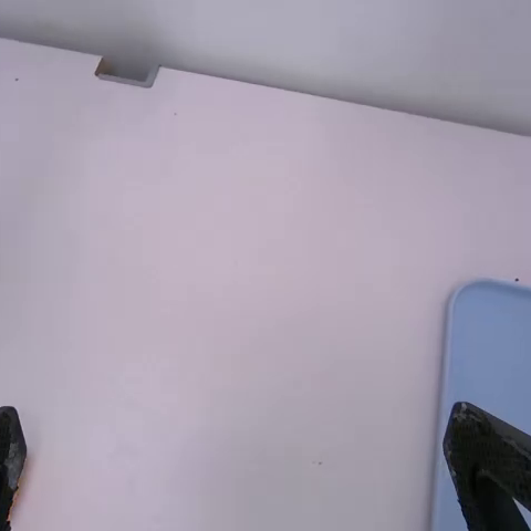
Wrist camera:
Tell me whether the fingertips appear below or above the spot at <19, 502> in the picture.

above

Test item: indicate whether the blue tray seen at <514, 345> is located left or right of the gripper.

right

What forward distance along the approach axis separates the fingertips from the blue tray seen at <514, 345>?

8.8 inches

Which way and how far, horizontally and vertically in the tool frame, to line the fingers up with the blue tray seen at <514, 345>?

right: 9.1 inches, then down: 5.4 inches

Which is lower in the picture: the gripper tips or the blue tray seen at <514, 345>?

the gripper tips

